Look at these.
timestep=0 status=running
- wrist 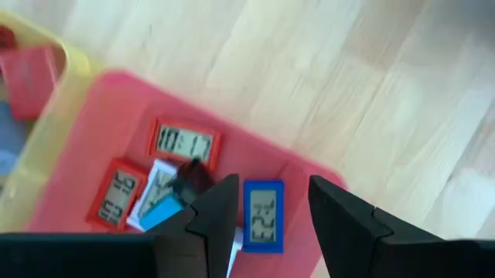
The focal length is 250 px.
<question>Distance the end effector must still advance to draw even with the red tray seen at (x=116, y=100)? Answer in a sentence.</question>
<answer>I'd say 3.6 inches.</answer>
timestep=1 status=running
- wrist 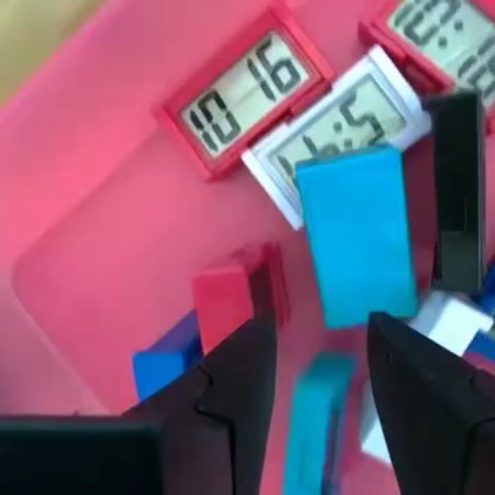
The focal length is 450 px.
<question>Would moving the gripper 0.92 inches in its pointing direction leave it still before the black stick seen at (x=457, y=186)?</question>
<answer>Yes</answer>
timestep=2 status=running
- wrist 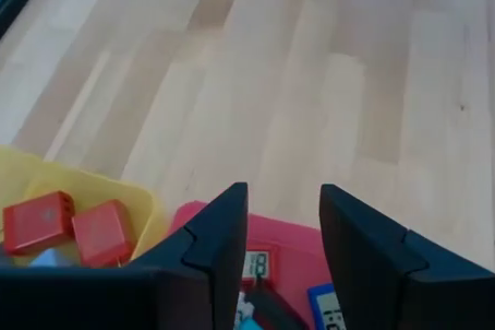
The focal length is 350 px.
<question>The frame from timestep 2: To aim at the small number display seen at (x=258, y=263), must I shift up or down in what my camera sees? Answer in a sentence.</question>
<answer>I'd say down.</answer>
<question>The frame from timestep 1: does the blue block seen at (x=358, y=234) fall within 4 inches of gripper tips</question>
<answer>Yes</answer>
